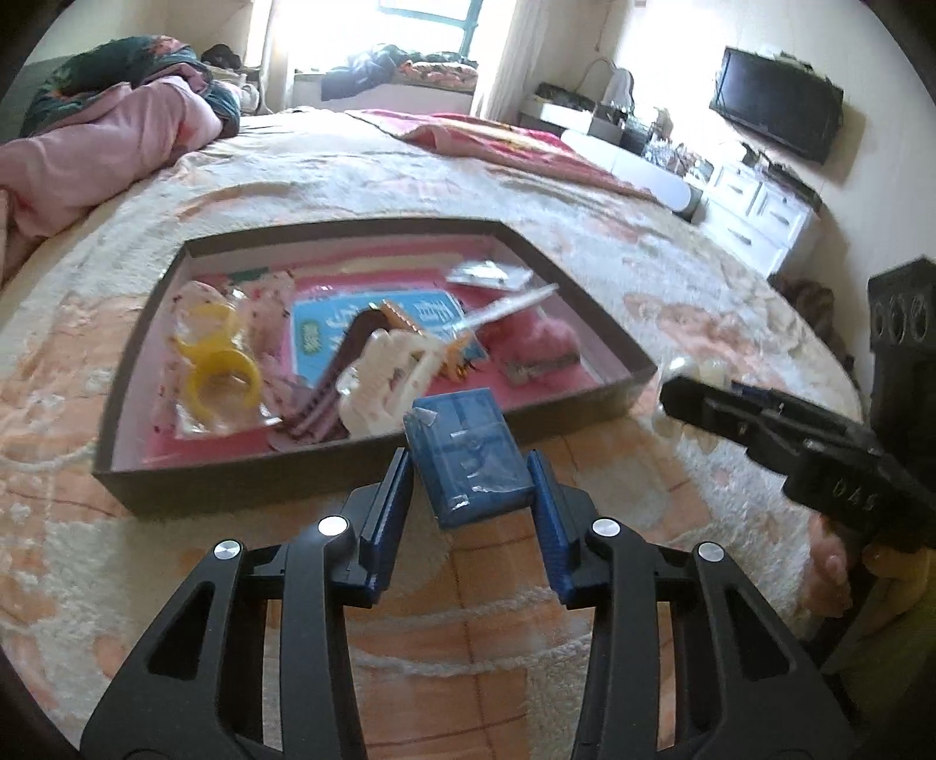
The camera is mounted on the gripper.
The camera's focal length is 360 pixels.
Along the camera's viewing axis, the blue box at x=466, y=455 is 10.5 cm out.
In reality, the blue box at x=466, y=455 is 3.1 cm wide.
